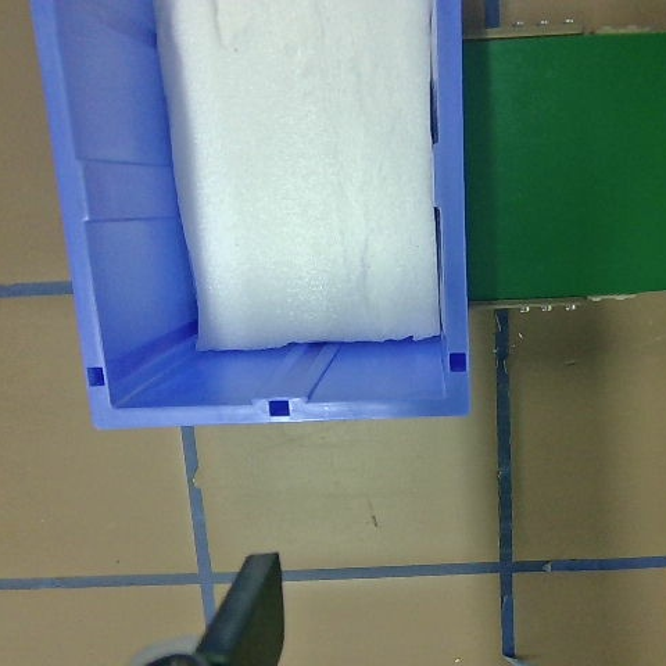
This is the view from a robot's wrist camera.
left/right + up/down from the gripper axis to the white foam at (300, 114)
Go 9 centimetres left and 17 centimetres up.

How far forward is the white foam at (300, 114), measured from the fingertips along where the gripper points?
27 centimetres ahead.

